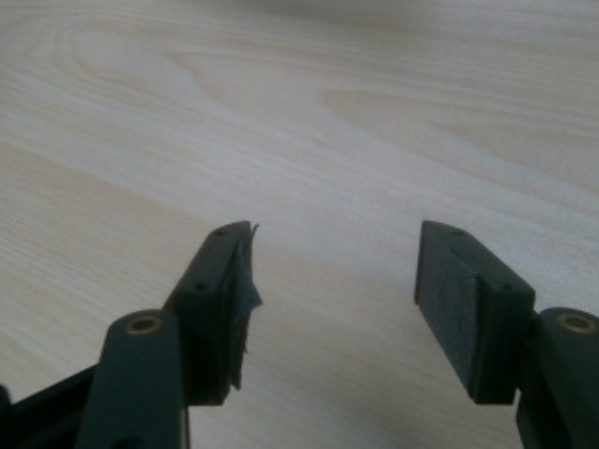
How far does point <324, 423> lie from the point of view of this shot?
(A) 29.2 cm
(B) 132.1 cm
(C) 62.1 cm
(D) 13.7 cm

D

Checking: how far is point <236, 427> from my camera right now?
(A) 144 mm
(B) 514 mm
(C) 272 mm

A

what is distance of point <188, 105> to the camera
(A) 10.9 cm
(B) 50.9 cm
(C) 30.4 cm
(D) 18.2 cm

D

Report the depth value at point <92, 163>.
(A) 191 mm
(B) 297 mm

A

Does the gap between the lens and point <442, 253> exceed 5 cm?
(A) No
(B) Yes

B

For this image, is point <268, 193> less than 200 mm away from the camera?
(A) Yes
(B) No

A

